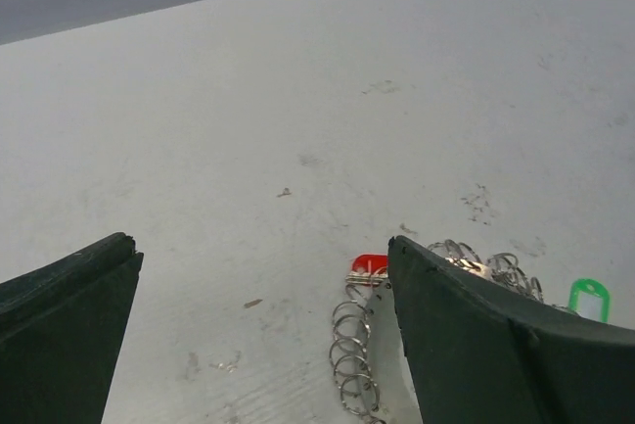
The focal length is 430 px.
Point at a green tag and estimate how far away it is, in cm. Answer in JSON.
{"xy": [589, 302], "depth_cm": 28.6}
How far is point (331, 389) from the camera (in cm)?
25.2
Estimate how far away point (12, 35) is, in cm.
45.2
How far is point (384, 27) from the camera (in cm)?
46.3
